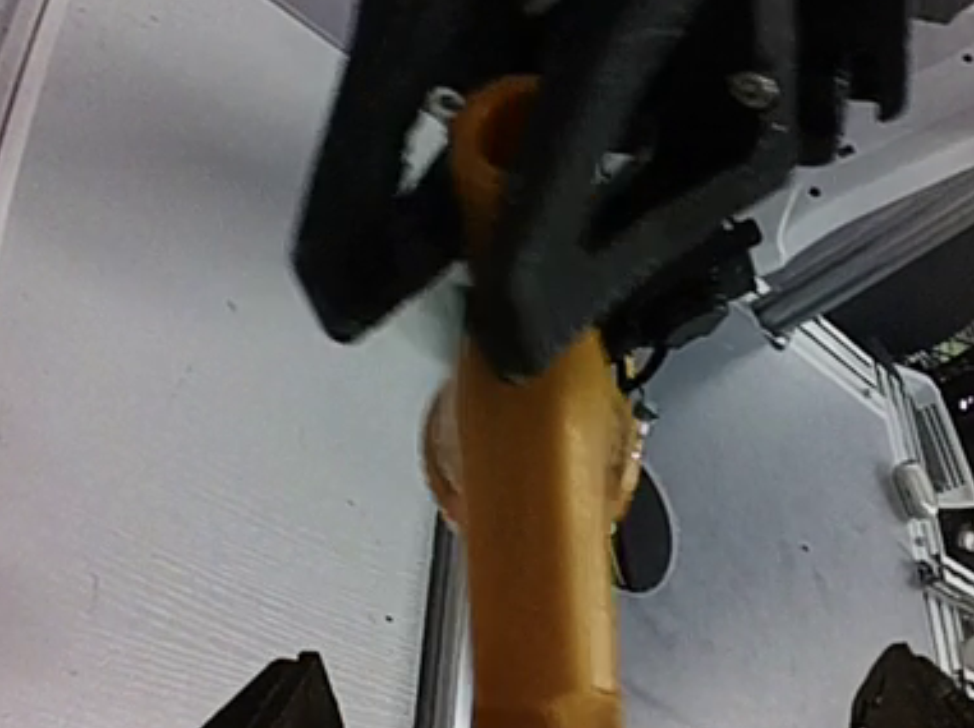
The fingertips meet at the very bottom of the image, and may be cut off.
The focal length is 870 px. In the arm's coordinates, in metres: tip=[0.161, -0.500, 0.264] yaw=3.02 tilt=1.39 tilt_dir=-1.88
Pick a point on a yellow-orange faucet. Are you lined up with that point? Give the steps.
Yellow-orange faucet: at (533, 461)
Spot straight below the gripper: (612, 700)
Gap right in the image ≈ -0.019 m
Gap up in the image ≈ 0.023 m
Image right, in the arm's axes = (cos(yaw), sin(yaw)) = (cos(3.02), sin(3.02)) = (-0.993, 0.121)
Image up, in the arm's axes = (-sin(yaw), cos(yaw)) = (-0.121, -0.993)
Move = gap right · image right + gap up · image up = -0.019 · (-0.993, 0.121) + 0.023 · (-0.121, -0.993) = (0.016, -0.025) m
Target = tip + move = (0.161, -0.500) + (0.016, -0.025) = (0.177, -0.525) m
Distance to move = √(0.016² + (-0.025)²) = 0.030 m
Lined up (within 0.02 m)? 0.030 ≥ 0.02, so no
